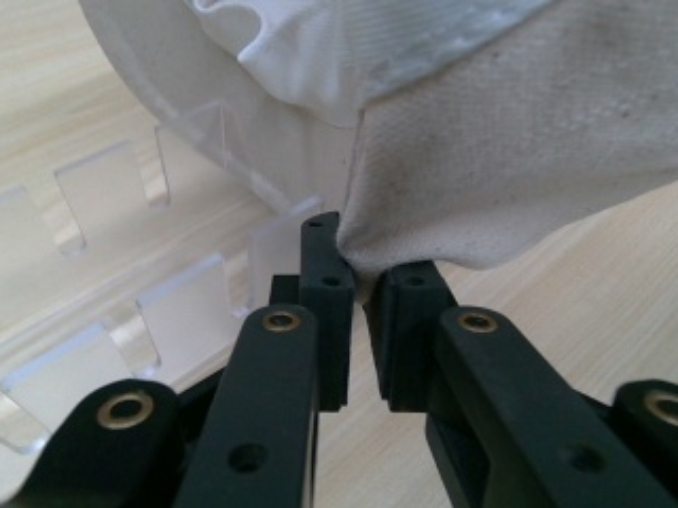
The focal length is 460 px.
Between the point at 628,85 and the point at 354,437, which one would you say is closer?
the point at 628,85

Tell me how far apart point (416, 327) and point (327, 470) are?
11.1 centimetres

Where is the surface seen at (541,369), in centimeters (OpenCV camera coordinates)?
(2.9, 1.7, 6.7)

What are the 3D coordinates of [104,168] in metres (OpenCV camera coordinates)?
(-0.086, -0.031, 0.165)

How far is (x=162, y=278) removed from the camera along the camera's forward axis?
8.25 inches

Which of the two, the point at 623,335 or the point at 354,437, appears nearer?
the point at 354,437

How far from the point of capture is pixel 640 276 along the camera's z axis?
236 millimetres

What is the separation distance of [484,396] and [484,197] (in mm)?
40

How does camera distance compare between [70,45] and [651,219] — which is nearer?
[651,219]

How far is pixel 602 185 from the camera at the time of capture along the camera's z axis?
0.285 ft

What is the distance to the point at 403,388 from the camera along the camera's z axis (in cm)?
9.2

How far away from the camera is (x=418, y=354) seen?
3.54 inches

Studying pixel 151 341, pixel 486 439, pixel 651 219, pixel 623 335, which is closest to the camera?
pixel 486 439

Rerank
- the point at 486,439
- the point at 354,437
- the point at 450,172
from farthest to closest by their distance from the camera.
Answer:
the point at 354,437 → the point at 450,172 → the point at 486,439

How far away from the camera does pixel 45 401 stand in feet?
0.421

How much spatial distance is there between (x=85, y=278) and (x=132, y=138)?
0.320 ft

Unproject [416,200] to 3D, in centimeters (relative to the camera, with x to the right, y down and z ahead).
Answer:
(1.4, -1.0, 8.7)

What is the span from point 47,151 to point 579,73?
26.7cm

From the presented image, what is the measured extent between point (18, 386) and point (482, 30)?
5.23 inches

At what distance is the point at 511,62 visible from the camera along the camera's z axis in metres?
0.069

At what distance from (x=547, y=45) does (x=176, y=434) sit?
0.075 m

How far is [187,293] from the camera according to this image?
0.142 metres

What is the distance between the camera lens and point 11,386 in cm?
11.4
